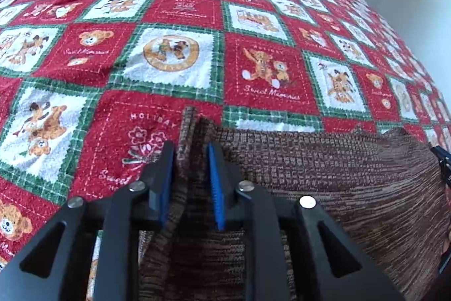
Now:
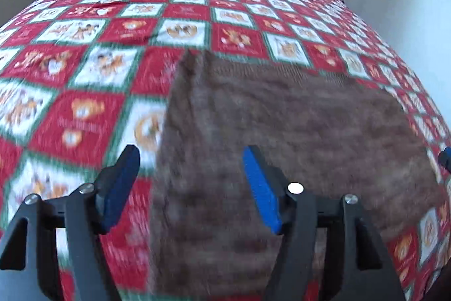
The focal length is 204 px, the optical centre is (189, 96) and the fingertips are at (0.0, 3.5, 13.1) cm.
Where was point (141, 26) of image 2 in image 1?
[104, 40]
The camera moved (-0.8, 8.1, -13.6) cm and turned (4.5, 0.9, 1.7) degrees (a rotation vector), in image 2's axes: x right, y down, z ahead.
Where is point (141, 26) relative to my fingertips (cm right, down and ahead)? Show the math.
In image 1: (104, 40)
Lens distortion: noticeable, but triangulation still works here
Without the rotation = (104, 40) rotated by (-4.5, -0.9, -1.7) degrees = (100, 59)
Parallax in x = 100 - 141 = -41 px
Pixels from centre = 100 - 189 = -89 px
Depth = (focal length * move right - pixels from centre * move ahead) / parallax = (204 * (-0.8) - (-89) * (-13.6)) / (-41) = (-163.2 - 1210.4) / (-41) = -1373.6 / (-41) = 33.5 cm
Right of the camera ≈ -8.4 cm
Down from the camera ≈ -12.2 cm
From the fingertips = (right, down, depth) - fingertips = (-8.4, -12.2, 33.5) - (0.0, 3.5, 13.1) = (-8.4, -15.7, 20.4) cm
Is that point where the fingertips would close? no
